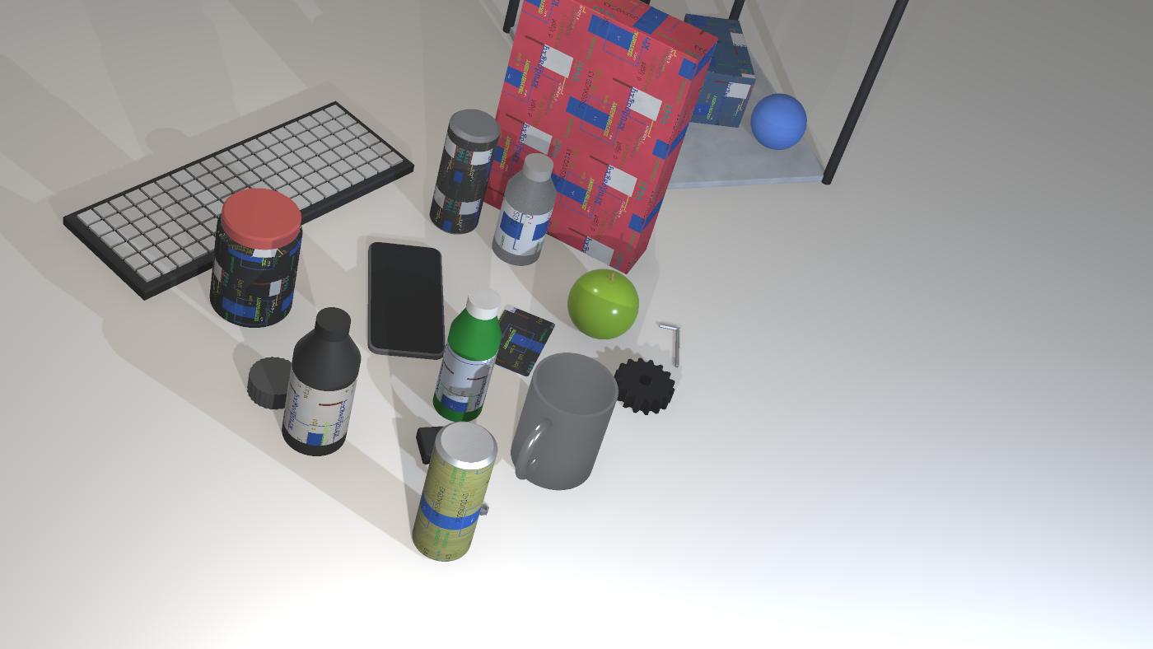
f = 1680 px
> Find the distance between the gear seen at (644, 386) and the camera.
1.66 m
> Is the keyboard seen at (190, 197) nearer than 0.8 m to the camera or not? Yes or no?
no
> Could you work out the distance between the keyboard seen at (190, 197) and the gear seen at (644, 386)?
0.50 m
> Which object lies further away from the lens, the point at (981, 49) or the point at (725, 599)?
the point at (981, 49)
